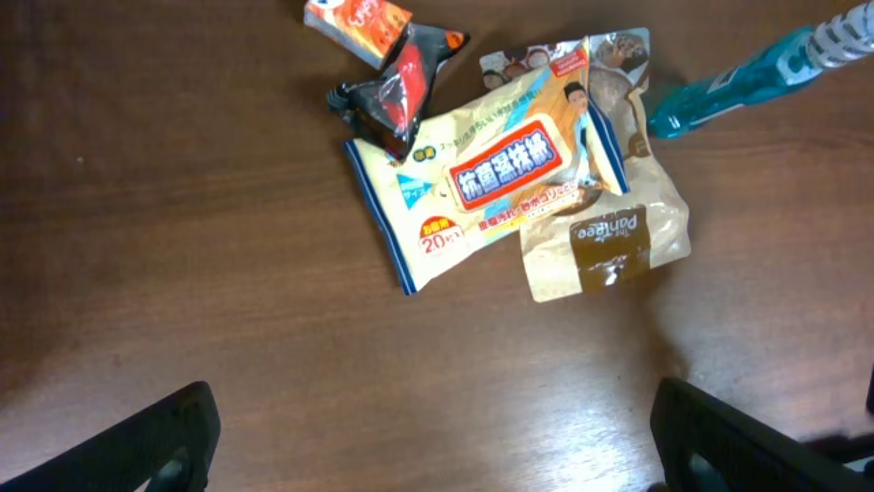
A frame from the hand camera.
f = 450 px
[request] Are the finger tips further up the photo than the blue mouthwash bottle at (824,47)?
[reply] no
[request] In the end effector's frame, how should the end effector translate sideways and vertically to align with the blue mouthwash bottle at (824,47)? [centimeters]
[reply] right by 25.8 cm and up by 6.3 cm
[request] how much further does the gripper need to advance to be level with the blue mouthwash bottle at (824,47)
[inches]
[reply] 9.9 in
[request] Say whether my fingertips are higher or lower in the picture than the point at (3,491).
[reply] higher
